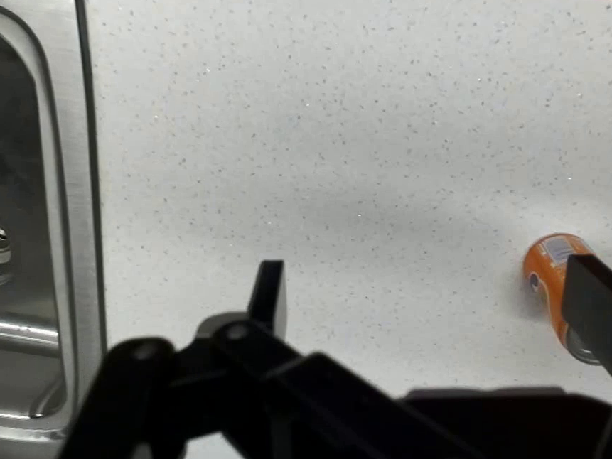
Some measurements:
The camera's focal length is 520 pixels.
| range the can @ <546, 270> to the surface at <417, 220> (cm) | 11.0 |
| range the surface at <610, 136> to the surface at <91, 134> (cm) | 41.4 |
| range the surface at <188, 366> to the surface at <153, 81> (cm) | 35.3 |
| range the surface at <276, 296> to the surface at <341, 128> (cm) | 30.1 |
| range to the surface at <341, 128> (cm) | 41.7 |
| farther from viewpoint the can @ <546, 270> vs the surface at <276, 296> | can @ <546, 270> |
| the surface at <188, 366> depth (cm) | 11.5 |
